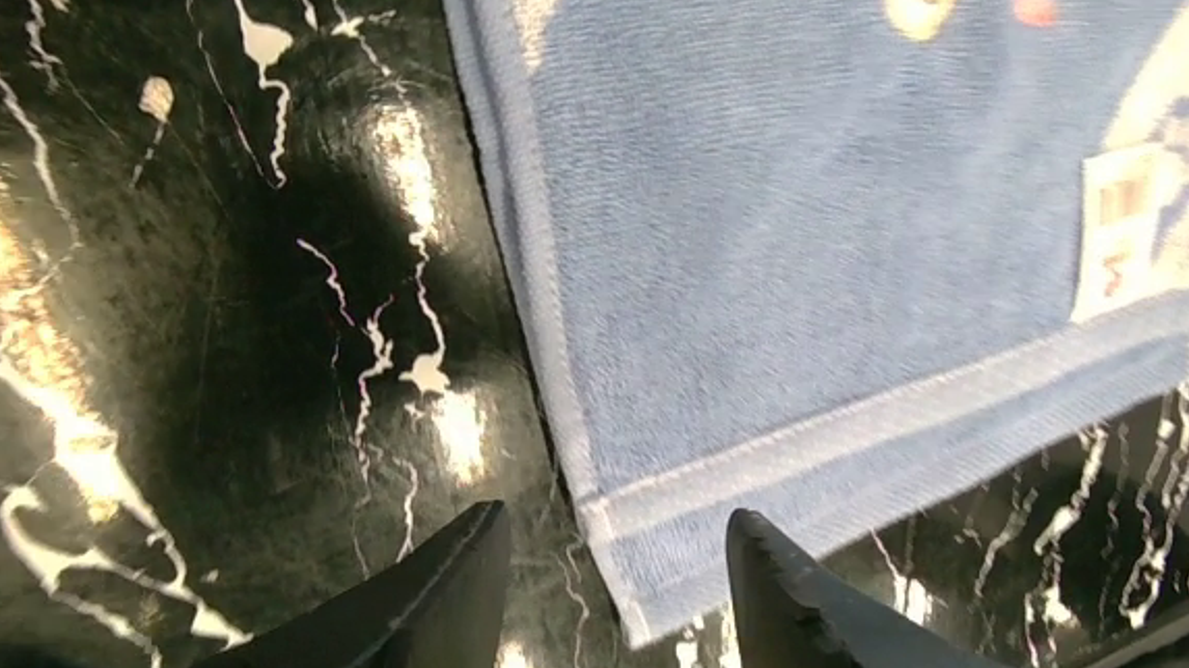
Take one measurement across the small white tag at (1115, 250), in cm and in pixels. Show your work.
Actual size ≈ 5.0 cm
Edge pixels: (1111, 311), (1124, 149)
Apparent size = sqrt((1124 - 1111)^2 + (311 - 149)^2) = 163 px
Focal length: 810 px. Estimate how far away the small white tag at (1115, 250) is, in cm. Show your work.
Distance = focal length * actual size / apparent size = 810 * 5.0 / 163 = 24.8 cm
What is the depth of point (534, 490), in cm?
20.1
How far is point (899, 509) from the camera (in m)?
0.25
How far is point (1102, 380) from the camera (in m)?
0.28
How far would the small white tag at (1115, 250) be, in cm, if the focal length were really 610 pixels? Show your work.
Distance = focal length * actual size / apparent size = 610 * 5.0 / 163 = 18.7 cm
